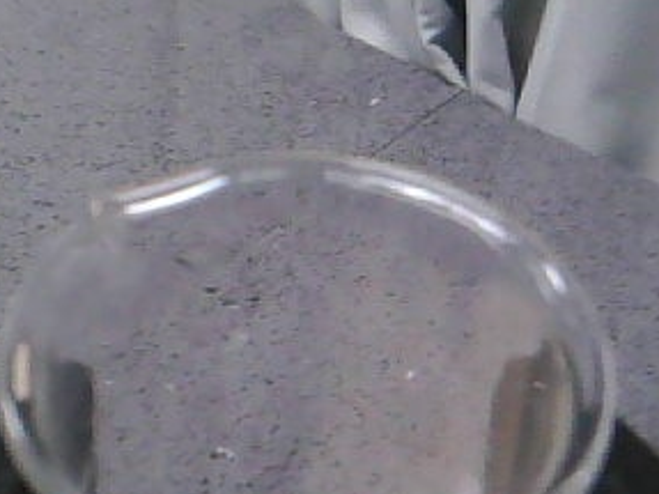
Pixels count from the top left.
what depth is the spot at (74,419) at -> roughly 4.2 in
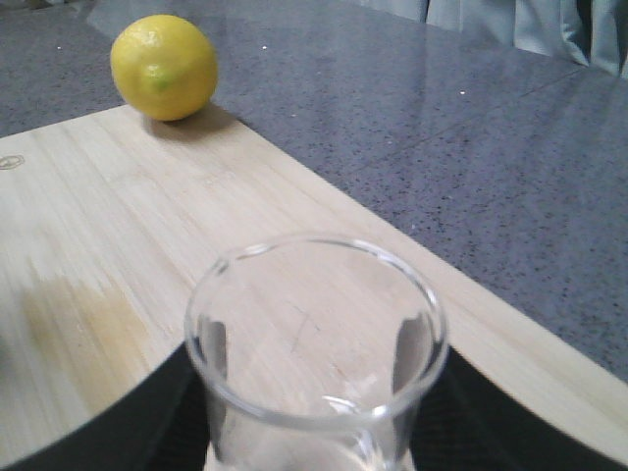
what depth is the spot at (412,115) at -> roughly 14.8 in
